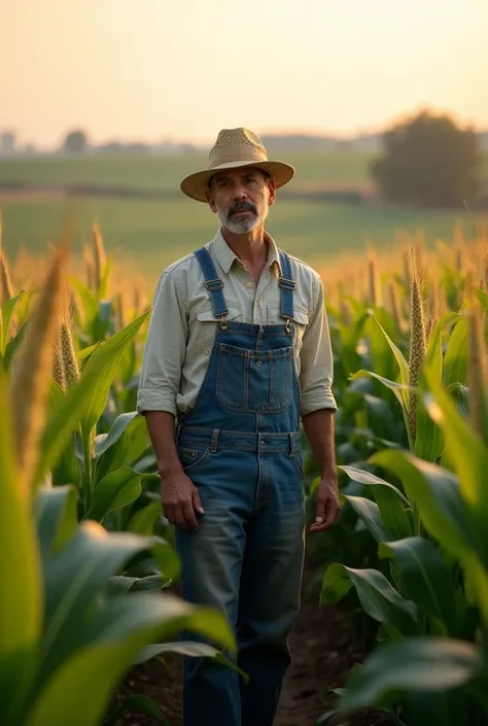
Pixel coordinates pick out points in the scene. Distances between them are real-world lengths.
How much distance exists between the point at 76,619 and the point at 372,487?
1.82 m

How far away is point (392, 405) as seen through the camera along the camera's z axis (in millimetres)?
5848

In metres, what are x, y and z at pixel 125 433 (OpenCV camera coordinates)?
(-0.53, 0.31, 4.60)

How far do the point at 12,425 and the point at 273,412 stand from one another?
1.88 metres

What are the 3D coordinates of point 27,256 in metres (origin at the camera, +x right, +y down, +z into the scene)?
(-2.34, -1.15, 11.25)

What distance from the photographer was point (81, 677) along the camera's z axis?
210cm

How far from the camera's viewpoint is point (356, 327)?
20.9 feet

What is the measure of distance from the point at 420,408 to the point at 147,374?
1037mm

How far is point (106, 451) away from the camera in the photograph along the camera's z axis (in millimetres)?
4496

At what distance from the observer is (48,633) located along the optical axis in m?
2.33

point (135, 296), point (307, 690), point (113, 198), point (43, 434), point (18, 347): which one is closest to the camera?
point (43, 434)

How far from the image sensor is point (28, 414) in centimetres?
215

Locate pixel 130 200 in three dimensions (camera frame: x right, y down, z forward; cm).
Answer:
(-529, -756, 4831)

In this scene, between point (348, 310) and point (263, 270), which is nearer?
point (263, 270)

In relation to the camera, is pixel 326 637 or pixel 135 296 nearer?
pixel 326 637

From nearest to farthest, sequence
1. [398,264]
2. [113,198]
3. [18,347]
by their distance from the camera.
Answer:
[18,347], [398,264], [113,198]

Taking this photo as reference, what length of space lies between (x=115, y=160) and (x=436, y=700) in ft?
188

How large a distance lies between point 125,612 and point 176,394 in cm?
182

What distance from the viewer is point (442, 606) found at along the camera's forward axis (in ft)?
10.0

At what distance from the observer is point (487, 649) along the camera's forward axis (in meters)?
2.56

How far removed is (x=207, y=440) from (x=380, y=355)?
2232mm

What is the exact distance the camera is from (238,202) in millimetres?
3949

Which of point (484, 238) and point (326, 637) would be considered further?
point (326, 637)
